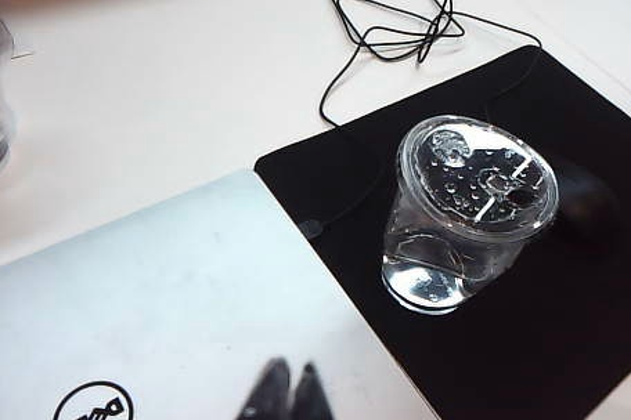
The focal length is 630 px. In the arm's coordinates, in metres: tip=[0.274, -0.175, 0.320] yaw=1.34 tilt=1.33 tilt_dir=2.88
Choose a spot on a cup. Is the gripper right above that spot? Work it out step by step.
Cup: at (476, 198)
Going straight down, the gripper lands: below the image
Error right in the image ≈ 0.101 m
Error up in the image ≈ 0.196 m
Image right, in the arm's axes = (cos(yaw), sin(yaw)) = (cos(1.34), sin(1.34)) = (0.229, 0.973)
Image up, in the arm's axes = (-sin(yaw), cos(yaw)) = (-0.973, 0.229)
Move = error right * image right + error up * image up = 0.101 * (0.229, 0.973) + 0.196 * (-0.973, 0.229) = (-0.168, 0.143) m
New position = tip + move = (0.274, -0.175) + (-0.168, 0.143) = (0.106, -0.032) m
Length of the move = sqrt((-0.168)^2 + 0.143^2) = 0.221 m
Lined up (within 0.02 m)? 0.221 >= 0.02, so no
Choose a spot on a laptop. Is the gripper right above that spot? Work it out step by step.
Laptop: at (114, 347)
Going straight down, the gripper lands: below the image
Error right in the image ≈ -0.096 m
Error up in the image ≈ 0.140 m
Image right, in the arm's axes = (cos(yaw), sin(yaw)) = (cos(1.34), sin(1.34)) = (0.229, 0.973)
Image up, in the arm's axes = (-sin(yaw), cos(yaw)) = (-0.973, 0.229)
Move = error right * image right + error up * image up = -0.096 * (0.229, 0.973) + 0.140 * (-0.973, 0.229) = (-0.158, -0.061) m
New position = tip + move = (0.274, -0.175) + (-0.158, -0.061) = (0.116, -0.236) m
Length of the move = sqrt((-0.158)^2 + (-0.061)^2) = 0.169 m
Lined up (within 0.02 m)? 0.169 >= 0.02, so no
